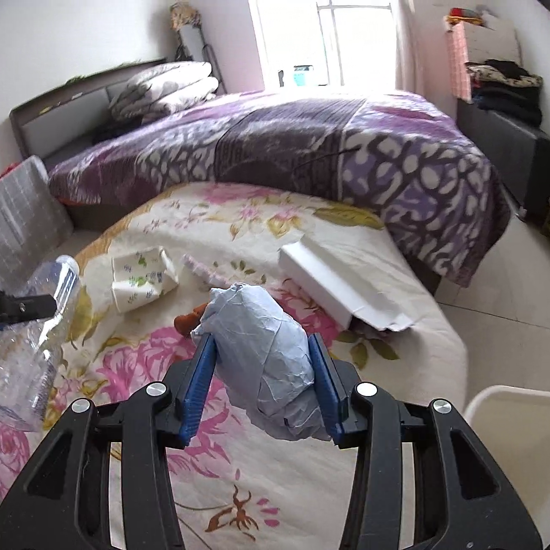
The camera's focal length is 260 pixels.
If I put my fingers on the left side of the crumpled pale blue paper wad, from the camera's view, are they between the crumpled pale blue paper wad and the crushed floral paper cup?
yes
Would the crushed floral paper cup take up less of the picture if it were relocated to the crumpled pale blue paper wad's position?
no
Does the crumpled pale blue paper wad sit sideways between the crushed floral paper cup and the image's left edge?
no
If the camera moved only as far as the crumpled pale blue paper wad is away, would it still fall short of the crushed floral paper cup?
yes
